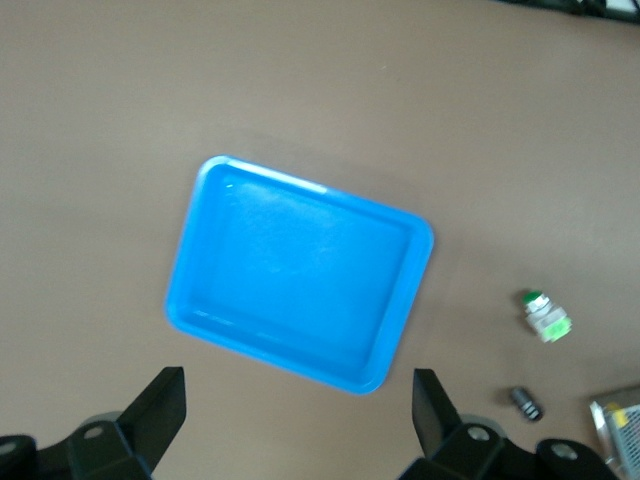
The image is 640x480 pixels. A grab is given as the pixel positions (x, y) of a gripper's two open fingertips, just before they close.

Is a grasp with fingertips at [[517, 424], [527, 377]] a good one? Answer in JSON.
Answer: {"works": true}

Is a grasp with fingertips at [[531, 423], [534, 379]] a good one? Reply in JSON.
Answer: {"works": true}

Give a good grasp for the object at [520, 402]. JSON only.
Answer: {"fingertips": [[508, 409], [538, 390]]}

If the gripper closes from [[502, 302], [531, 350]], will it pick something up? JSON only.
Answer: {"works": false, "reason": "misses"}

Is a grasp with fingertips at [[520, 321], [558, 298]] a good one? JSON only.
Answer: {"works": true}

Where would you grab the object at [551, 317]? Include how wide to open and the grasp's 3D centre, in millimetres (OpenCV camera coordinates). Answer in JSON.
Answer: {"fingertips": [[521, 324], [560, 300]], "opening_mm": 61, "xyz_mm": [296, 93, 523]}

